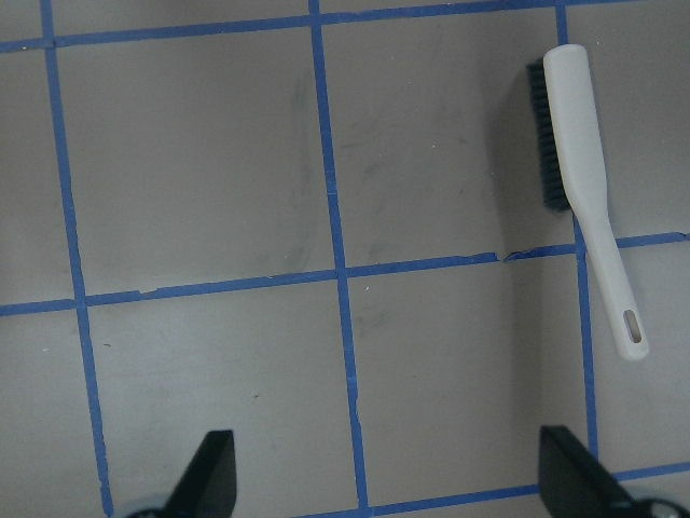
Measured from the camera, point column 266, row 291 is 47.6 cm away.
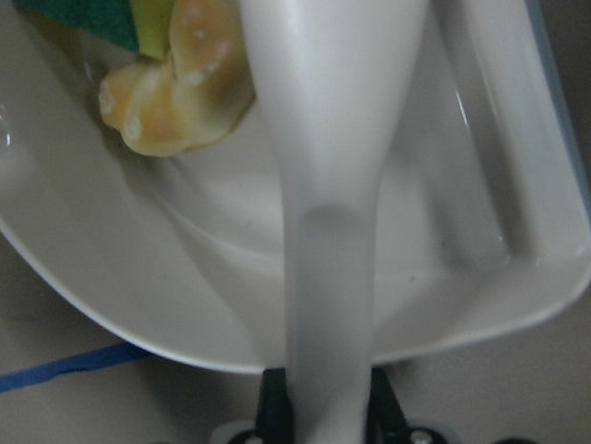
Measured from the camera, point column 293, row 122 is 11.4 cm away.
